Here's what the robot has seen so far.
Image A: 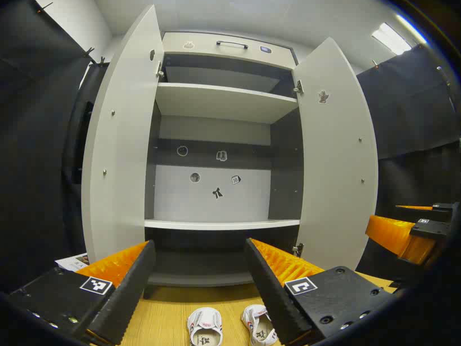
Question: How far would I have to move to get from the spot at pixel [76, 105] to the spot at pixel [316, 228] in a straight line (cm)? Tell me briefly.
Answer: They're about 124.0 centimeters apart.

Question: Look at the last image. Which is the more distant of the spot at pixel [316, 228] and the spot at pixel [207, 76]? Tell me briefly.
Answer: The spot at pixel [207, 76], by depth.

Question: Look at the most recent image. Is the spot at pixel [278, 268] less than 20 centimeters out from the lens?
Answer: Yes

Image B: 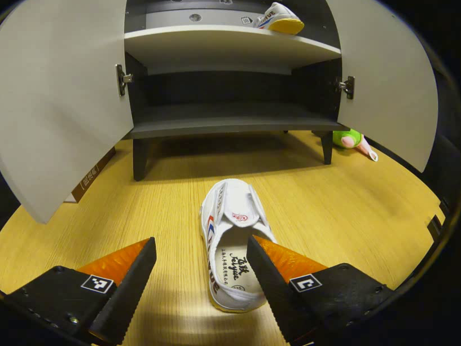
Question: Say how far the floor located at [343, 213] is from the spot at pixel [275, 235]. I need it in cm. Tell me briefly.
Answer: Straight line: 14.0 centimeters.

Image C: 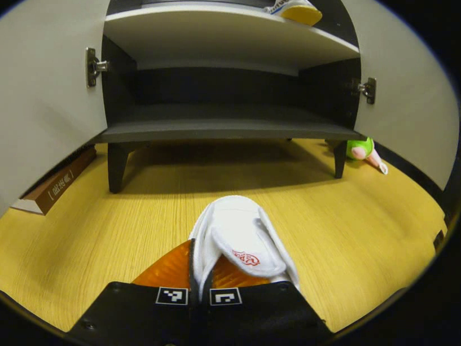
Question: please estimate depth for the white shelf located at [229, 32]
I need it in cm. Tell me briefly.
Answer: Roughly 21.6 centimeters.

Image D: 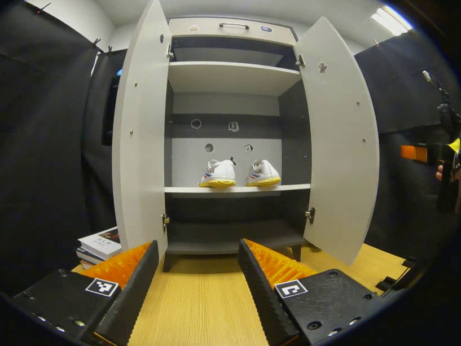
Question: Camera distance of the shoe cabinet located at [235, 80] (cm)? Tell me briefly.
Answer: 52.9 centimeters, roughly.

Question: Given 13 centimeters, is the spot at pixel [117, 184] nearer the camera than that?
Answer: No

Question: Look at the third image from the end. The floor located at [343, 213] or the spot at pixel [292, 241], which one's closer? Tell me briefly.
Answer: It looks like the spot at pixel [292, 241] is nearer.

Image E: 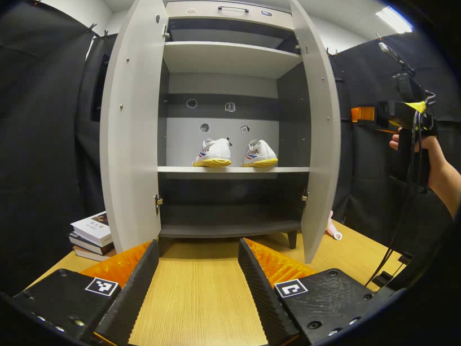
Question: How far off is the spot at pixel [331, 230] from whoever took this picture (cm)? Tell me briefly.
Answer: Its depth is about 62.2 centimeters.

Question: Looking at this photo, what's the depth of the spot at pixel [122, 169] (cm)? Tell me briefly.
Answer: 24.6 centimeters, roughly.

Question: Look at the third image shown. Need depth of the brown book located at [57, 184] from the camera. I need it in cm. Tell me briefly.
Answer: It's 21.7 centimeters away.

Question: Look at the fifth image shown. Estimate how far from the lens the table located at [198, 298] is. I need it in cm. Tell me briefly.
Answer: Close to 33.9 centimeters.

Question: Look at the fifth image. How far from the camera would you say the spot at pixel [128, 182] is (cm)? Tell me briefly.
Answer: It's roughly 27.0 centimeters from the lens.

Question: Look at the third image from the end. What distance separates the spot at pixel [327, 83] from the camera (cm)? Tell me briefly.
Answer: Close to 33.2 centimeters.

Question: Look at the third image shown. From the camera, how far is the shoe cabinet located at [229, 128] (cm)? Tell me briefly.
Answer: The camera is 24.6 centimeters from the shoe cabinet located at [229, 128].

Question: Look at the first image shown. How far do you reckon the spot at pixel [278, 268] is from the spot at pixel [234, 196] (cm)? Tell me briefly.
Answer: Roughly 58.5 centimeters.

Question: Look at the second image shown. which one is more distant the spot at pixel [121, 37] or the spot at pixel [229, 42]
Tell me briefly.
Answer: Farther: the spot at pixel [229, 42]

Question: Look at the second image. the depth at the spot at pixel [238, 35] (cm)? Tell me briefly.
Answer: Estimated at 23.2 centimeters.

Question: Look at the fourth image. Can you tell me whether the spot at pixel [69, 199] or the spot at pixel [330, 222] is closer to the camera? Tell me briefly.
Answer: The spot at pixel [330, 222] is in front.

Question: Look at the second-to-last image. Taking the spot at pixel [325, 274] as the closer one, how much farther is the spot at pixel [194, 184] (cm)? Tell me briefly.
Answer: Just about 53.0 centimeters.

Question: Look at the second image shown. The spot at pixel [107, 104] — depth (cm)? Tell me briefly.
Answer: 17.8 centimeters or so.

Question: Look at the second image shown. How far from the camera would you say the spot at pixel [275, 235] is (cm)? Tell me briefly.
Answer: That's 23.8 centimeters.

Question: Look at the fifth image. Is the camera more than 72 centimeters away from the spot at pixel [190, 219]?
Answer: No

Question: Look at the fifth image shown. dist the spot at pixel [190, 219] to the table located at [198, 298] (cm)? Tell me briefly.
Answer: 28.6 centimeters

